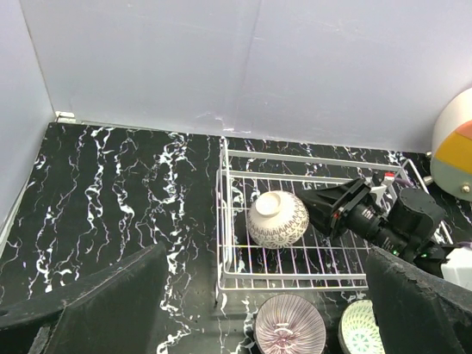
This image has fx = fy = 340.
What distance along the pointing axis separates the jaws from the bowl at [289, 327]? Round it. 12 cm.
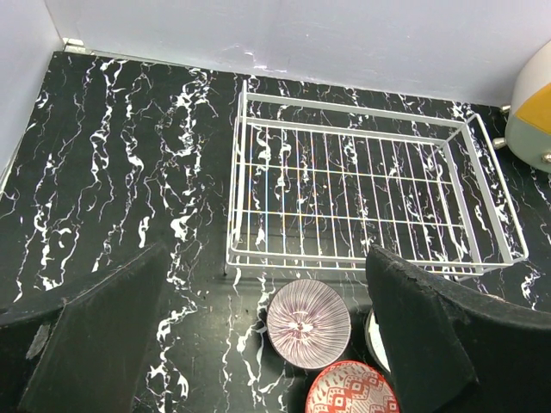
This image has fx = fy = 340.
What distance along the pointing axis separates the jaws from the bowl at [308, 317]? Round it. 11 cm.
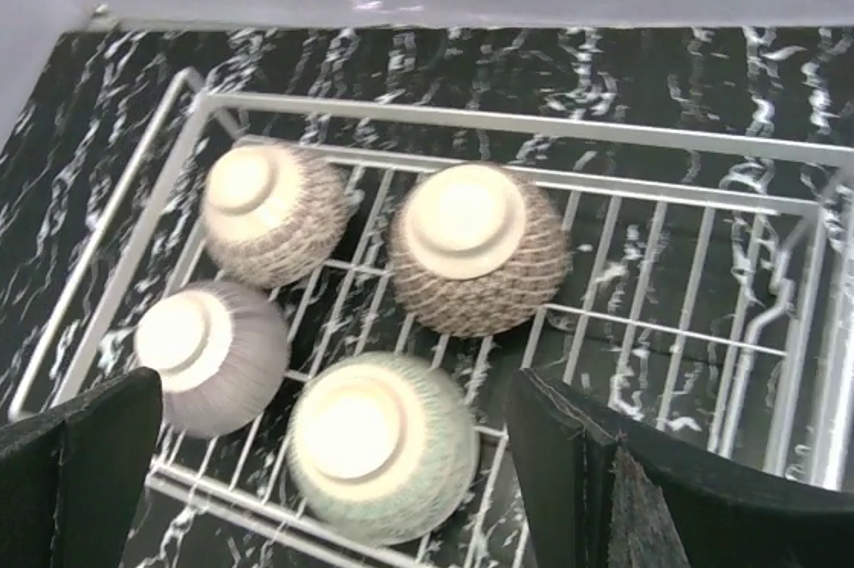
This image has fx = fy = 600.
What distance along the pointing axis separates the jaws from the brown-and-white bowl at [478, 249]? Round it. 16 cm.
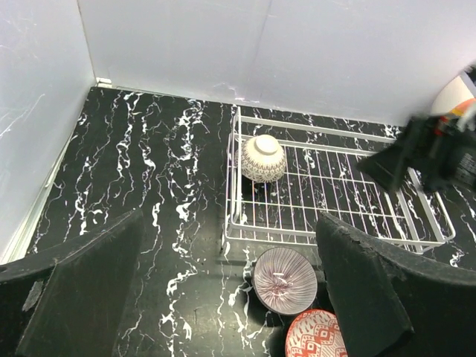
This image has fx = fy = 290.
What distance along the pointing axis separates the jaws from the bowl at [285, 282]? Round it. 12 cm.
